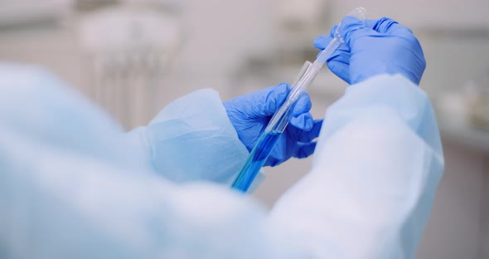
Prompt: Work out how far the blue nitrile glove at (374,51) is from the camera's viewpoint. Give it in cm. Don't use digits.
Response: Sixty-nine centimetres.

